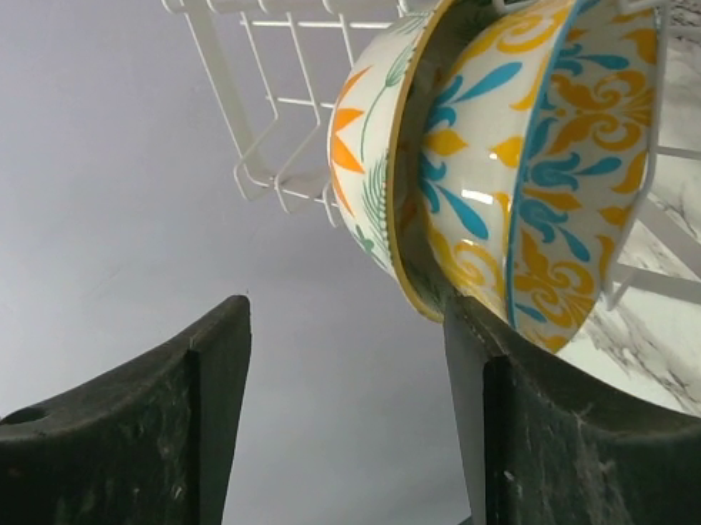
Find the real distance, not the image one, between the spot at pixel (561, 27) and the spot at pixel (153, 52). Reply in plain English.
My estimate is 48.6 centimetres.
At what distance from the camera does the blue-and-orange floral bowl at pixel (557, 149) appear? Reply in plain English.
That's 21.5 centimetres.
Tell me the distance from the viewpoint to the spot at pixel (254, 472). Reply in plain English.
The depth is 68.3 centimetres.
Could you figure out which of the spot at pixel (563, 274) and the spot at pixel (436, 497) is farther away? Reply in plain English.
The spot at pixel (436, 497) is more distant.
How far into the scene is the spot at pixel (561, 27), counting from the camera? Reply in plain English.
The depth is 12.8 centimetres.
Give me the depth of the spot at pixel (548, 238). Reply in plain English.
About 21.2 centimetres from the camera.
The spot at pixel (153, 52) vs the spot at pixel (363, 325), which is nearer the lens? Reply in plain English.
The spot at pixel (153, 52), by the look of it.
